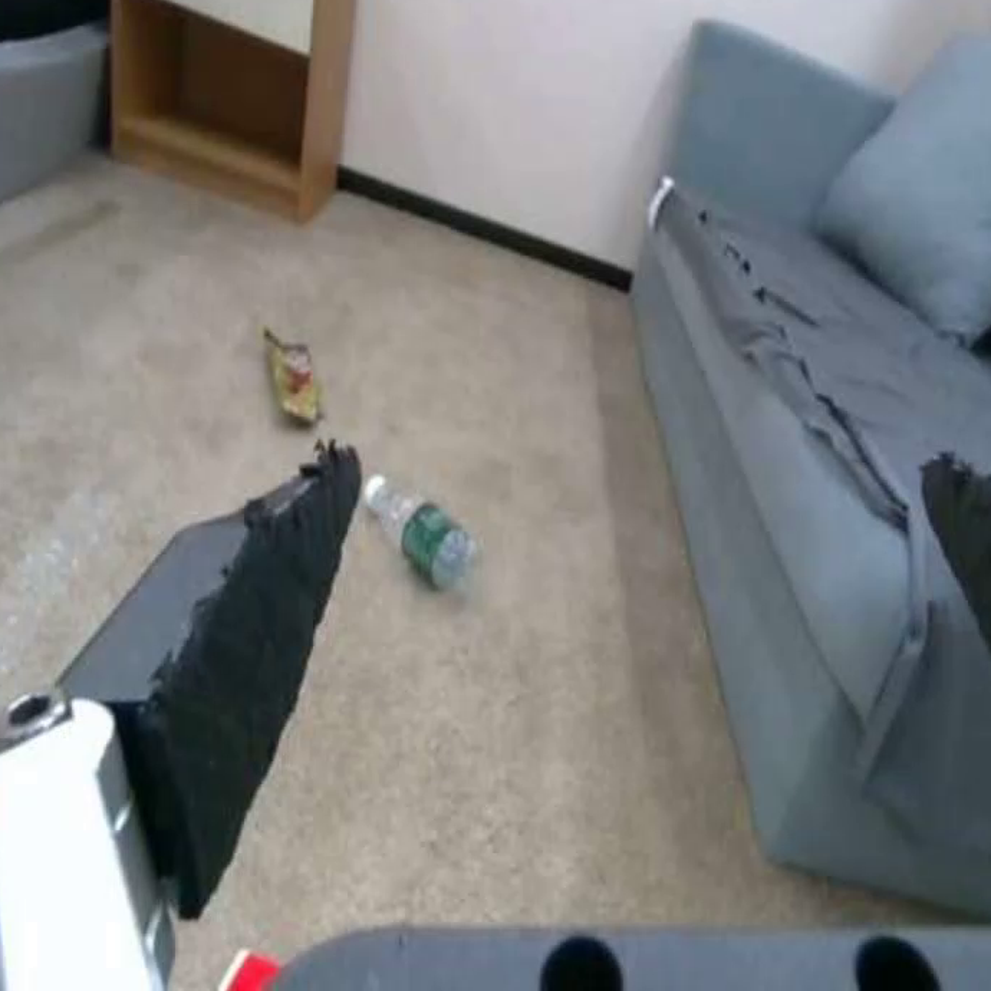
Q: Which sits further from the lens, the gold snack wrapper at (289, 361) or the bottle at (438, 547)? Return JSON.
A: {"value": "gold snack wrapper"}
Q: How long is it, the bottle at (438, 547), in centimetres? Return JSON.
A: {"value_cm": 16.0}
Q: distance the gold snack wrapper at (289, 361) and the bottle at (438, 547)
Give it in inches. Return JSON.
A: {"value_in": 17.6}
